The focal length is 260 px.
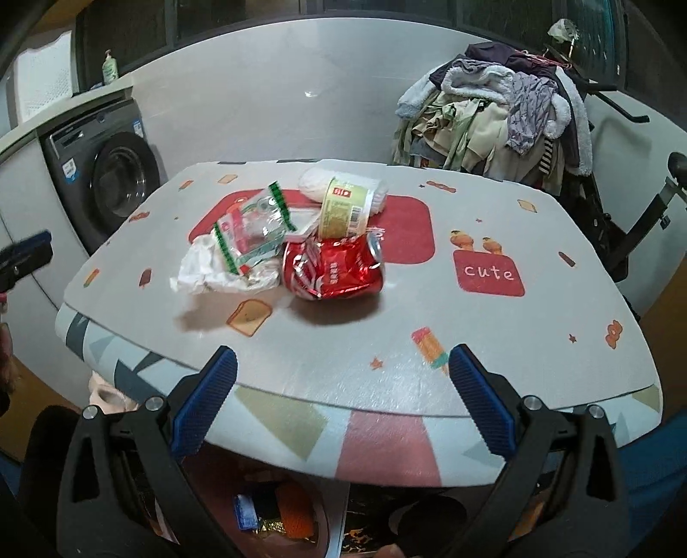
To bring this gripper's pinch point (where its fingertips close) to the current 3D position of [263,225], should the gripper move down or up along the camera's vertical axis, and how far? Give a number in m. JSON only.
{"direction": "up", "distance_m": 0.085}

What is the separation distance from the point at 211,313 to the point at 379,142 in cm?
114.4

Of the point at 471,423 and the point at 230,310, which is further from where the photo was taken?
the point at 230,310

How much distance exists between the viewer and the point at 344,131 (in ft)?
3.597

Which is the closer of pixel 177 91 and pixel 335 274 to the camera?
pixel 335 274

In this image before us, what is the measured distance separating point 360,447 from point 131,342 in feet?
0.917

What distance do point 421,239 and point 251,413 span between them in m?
0.292

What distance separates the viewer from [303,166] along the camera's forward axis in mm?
553

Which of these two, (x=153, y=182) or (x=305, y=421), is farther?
(x=153, y=182)

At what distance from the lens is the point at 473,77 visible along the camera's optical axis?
60.3 centimetres

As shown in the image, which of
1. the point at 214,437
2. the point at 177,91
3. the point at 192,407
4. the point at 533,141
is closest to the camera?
the point at 192,407

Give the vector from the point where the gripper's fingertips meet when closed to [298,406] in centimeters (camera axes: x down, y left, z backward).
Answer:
(7.2, 3.9, -6.8)

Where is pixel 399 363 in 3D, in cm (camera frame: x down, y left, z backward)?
(7.8, -4.9, -22.2)

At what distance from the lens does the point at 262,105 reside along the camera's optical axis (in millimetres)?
974

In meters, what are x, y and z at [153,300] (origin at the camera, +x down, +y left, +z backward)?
(0.033, 0.249, -0.279)

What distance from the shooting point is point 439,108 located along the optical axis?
2.426 ft

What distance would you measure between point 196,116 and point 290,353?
127.5cm

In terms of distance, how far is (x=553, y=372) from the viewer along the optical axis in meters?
0.193

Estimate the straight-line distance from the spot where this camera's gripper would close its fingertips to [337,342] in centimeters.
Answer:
11.4

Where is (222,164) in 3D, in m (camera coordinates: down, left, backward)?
(-0.299, 0.327, -0.615)

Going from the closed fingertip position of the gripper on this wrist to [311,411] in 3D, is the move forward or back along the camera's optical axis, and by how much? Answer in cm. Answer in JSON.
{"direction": "forward", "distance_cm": 6.6}

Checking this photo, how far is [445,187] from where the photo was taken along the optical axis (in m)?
0.467

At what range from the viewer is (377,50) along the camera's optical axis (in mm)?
825

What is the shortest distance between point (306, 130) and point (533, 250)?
108.8 cm

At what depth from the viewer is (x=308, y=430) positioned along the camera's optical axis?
0.604 ft

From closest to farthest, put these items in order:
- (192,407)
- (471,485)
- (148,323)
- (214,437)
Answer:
1. (192,407)
2. (471,485)
3. (214,437)
4. (148,323)

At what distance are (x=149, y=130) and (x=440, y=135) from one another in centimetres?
136.2
